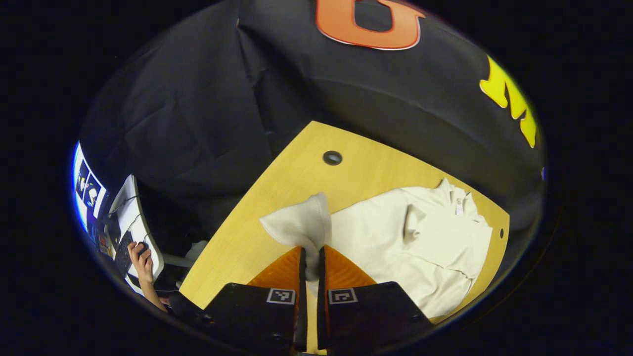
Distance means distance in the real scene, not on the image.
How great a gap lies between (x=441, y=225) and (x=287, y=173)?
43.1 cm

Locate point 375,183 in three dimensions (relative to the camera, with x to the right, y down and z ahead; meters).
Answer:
(0.154, 0.003, 0.385)

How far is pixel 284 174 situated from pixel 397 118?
0.36 meters

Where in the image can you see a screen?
[86,190]

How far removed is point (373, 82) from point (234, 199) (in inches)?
38.13

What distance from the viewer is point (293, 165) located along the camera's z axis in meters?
0.42

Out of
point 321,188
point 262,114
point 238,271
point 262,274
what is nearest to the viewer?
point 262,274

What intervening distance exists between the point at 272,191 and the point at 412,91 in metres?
0.45

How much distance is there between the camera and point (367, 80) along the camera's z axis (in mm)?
309

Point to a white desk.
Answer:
(131, 217)

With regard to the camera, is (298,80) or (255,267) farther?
(298,80)

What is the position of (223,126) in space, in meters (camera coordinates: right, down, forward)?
(-0.372, -0.255, 0.523)

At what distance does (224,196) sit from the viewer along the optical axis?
82.8 cm

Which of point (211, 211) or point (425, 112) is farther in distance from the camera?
point (211, 211)

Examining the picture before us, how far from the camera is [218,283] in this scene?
0.23 metres

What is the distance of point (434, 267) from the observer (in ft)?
0.75

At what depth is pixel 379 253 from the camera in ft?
0.81

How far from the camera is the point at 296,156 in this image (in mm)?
441

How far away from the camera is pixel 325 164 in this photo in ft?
1.40
